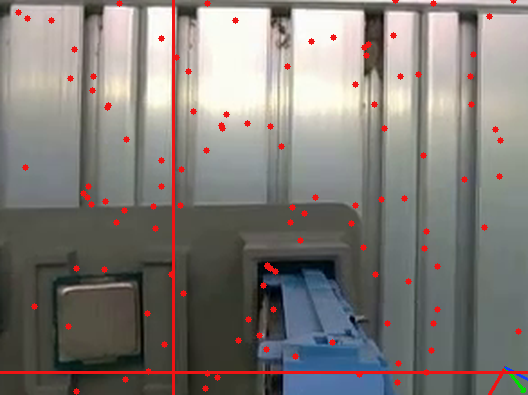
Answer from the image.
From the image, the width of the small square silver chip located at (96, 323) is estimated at 0.032 m.
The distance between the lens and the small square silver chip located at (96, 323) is 0.283 m.
